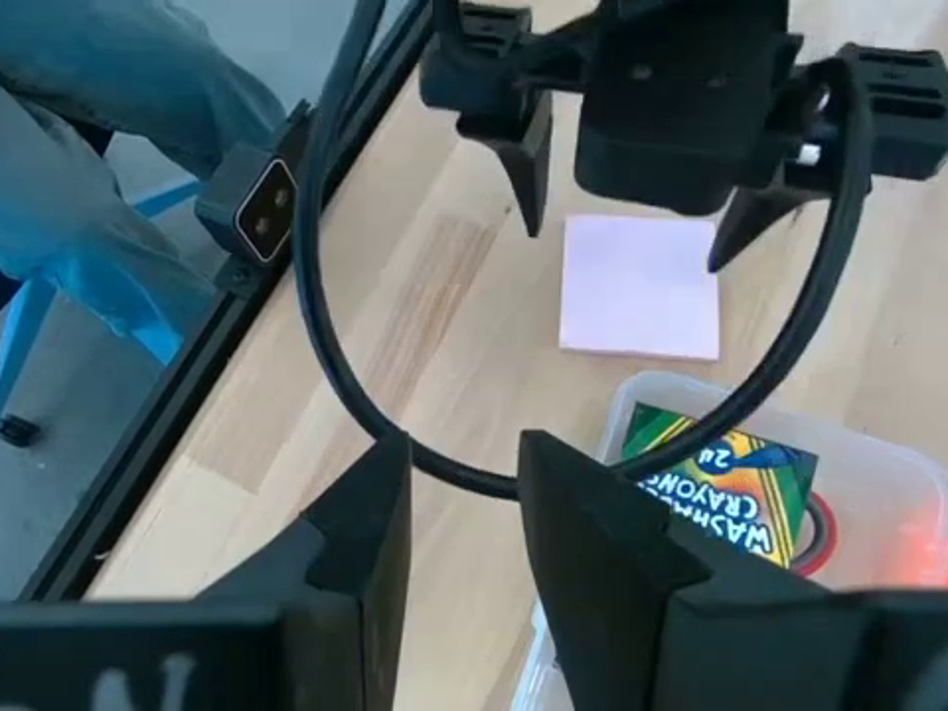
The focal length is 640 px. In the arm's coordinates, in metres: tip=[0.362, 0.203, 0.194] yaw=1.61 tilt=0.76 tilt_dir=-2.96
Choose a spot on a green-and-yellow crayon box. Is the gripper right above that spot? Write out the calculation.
Green-and-yellow crayon box: at (725, 490)
Going straight down, the gripper lands at: (493, 559)
Gap right in the image ≈ 0.090 m
Gap up in the image ≈ 0.021 m
Image right, in the arm's axes = (cos(yaw), sin(yaw)) = (cos(1.61), sin(1.61)) = (-0.039, 0.999)
Image up, in the arm's axes = (-sin(yaw), cos(yaw)) = (-0.999, -0.039)
Move = gap right × image right + gap up × image up = 0.090 × (-0.039, 0.999) + 0.021 × (-0.999, -0.039) = (-0.024, 0.089) m
Goal = tip + move = (0.362, 0.203) + (-0.024, 0.089) = (0.338, 0.292) m
Length of the move = √((-0.024)² + 0.089²) = 0.092 m
Lined up (within 0.02 m)? 0.092 ≥ 0.02, so no
